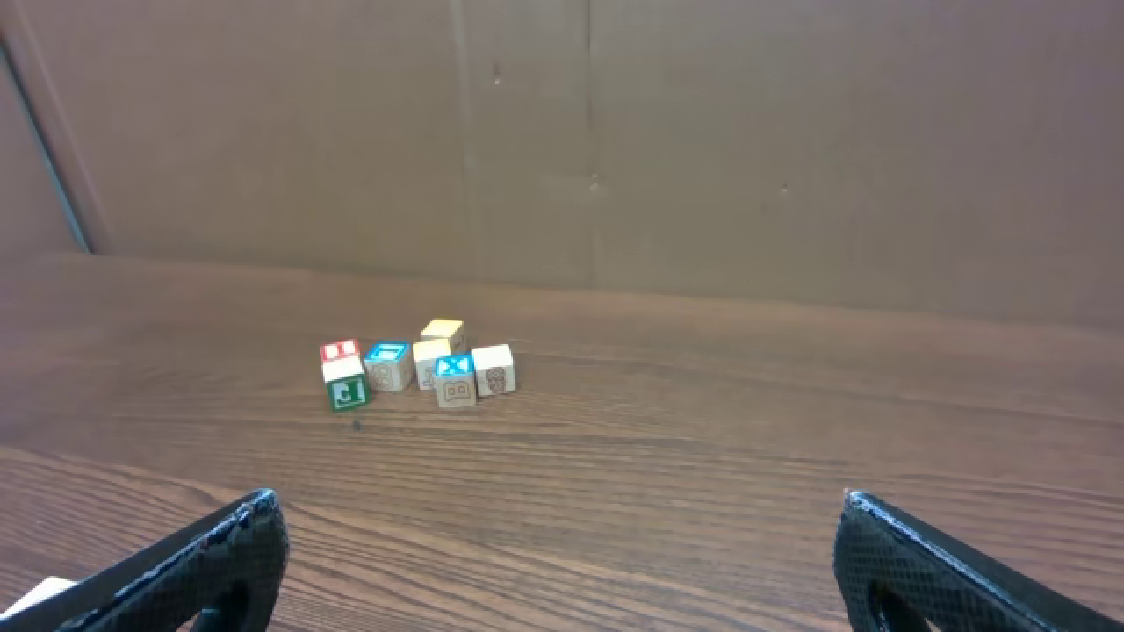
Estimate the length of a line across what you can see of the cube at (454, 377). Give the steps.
Real span: about 4.0 cm
Edge pixels: (454, 355), (454, 406)
Span in the image = 406 - 355 = 51 px
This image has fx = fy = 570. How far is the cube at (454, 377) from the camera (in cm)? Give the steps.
Depth = focal length * real span / span in the image = 570 * 4.0 / 51 = 44.7 cm
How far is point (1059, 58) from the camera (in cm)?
44.9
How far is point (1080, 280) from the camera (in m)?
0.509
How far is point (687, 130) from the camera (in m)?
0.554
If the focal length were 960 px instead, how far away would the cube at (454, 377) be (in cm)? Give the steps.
Depth = focal length * real span / span in the image = 960 * 4.0 / 51 = 75.3 cm
